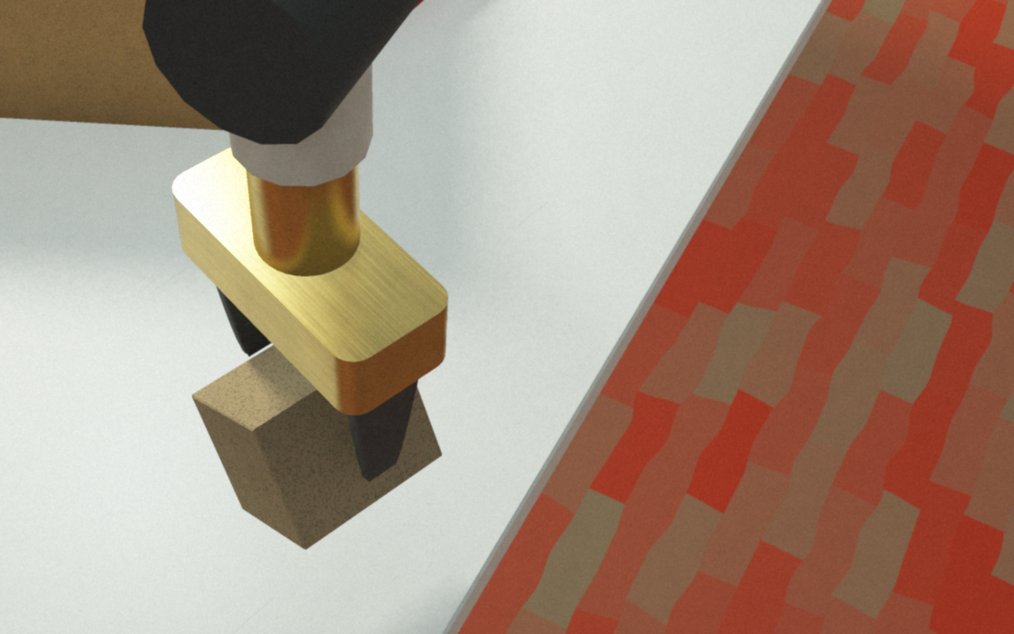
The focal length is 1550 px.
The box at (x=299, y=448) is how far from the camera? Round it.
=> about 0.73 m
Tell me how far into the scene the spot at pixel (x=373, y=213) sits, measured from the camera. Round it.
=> about 1.01 m
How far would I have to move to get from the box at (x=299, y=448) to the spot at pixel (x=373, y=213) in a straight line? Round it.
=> about 0.31 m
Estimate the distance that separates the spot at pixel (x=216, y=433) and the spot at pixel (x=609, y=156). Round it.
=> about 0.41 m
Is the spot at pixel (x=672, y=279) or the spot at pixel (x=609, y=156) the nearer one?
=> the spot at pixel (x=609, y=156)
